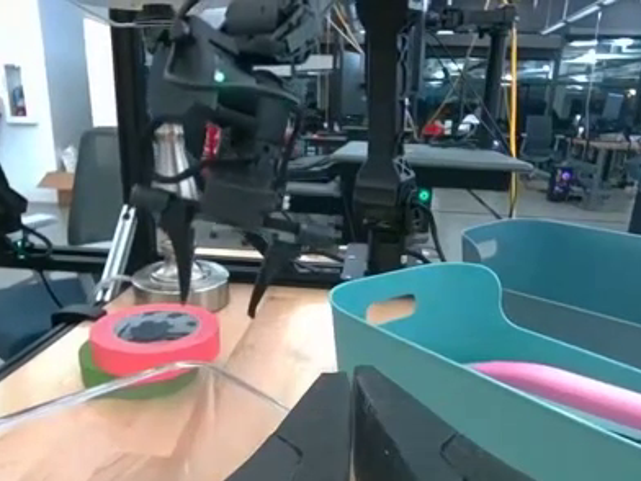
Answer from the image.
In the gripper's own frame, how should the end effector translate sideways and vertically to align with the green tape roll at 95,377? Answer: Left 19.5 cm, down 17.6 cm.
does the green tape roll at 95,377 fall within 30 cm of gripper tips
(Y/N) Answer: N.
